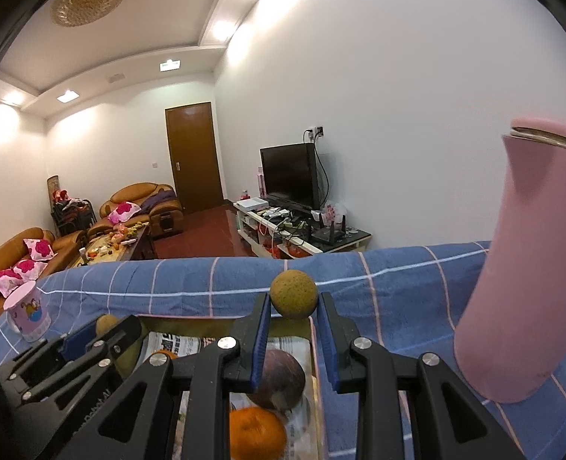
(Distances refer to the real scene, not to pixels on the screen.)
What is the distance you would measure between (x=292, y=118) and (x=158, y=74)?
3254mm

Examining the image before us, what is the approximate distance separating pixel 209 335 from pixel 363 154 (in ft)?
4.08

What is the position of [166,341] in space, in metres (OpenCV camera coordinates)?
(-0.134, 0.126, 0.215)

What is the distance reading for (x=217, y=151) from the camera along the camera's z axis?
407.5 cm

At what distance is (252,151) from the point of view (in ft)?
8.72

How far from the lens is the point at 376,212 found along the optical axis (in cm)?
122.4

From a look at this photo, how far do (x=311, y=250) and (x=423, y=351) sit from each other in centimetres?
101.2

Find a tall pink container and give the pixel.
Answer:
[532,282]

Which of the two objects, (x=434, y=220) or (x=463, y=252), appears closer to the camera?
(x=463, y=252)

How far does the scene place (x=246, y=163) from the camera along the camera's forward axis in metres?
2.94

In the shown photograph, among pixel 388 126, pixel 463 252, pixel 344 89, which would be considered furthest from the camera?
pixel 344 89

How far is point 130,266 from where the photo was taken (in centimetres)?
29.1

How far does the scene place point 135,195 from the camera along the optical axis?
10.347 feet

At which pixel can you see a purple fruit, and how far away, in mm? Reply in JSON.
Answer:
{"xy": [278, 379], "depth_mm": 133}

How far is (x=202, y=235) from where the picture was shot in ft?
9.78

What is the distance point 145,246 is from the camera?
1.90m

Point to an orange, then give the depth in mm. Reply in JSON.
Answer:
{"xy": [257, 435], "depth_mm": 99}

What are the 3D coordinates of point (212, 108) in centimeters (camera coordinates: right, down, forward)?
(-134.8, -233.4, 380.6)

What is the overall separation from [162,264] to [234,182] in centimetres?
355.6

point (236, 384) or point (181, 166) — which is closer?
point (236, 384)
